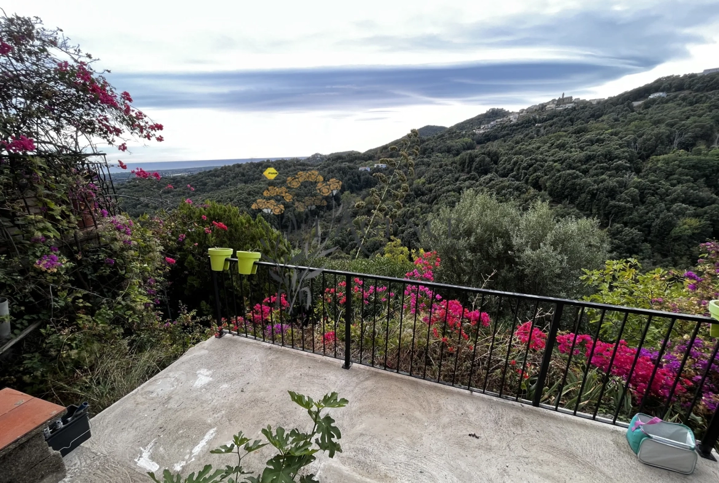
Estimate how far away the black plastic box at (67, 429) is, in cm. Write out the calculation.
Edges: (47, 443), (88, 404)
Actual size ≈ 30.5 cm
Apparent size = √((88 − 47)² + (443 − 404)²) = 57 px
Focal length ≈ 300 px
Depth = focal length × actual size / apparent size = 300 × 30.5 / 57 = 160.5 cm
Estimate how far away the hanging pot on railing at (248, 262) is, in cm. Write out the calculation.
Edges: (236, 256), (261, 256)
Actual size ≈ 20.3 cm
Apparent size = 261 − 236 = 25 px
Depth = focal length × actual size / apparent size = 300 × 20.3 / 25 = 243.6 cm
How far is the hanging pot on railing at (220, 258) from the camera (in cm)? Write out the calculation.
Edges: (208, 252), (232, 252)
Actual size ≈ 21.1 cm
Apparent size = 232 − 208 = 24 px
Depth = focal length × actual size / apparent size = 300 × 21.1 / 24 = 263.8 cm
